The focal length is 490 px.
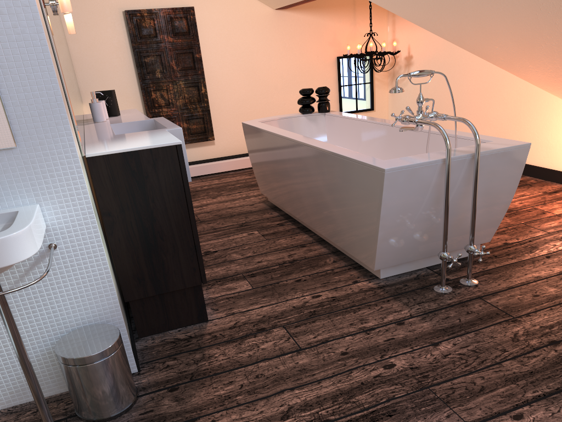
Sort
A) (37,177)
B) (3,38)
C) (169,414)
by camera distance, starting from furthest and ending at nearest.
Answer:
(169,414), (37,177), (3,38)

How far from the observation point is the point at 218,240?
10.7 ft

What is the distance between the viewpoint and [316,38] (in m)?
5.32

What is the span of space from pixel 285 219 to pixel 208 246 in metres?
0.66

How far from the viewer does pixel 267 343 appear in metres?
2.08

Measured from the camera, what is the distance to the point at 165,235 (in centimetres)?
205

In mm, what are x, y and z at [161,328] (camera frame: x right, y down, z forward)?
(-546, 447, 2223)

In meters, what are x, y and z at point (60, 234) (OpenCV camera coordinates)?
(-0.75, 0.01, 1.66)

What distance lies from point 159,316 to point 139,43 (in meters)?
3.36

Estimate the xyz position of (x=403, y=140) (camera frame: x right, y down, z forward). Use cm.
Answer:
(78, -57, 309)

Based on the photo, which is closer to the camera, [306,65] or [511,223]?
[511,223]

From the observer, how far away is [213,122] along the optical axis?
17.0ft

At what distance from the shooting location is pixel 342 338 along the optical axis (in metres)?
2.07

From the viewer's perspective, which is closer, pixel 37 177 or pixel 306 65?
pixel 37 177

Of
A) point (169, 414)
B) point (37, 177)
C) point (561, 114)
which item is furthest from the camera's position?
point (561, 114)

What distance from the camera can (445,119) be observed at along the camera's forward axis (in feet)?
7.56

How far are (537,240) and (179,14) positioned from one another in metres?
3.77

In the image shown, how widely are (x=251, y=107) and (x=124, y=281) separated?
3.59 m

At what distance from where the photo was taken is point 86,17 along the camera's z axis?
4.48 metres

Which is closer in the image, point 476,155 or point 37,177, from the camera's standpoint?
point 37,177

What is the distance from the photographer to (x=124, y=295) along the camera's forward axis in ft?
6.83

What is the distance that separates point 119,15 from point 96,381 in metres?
3.97

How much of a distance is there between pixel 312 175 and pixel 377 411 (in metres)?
1.48
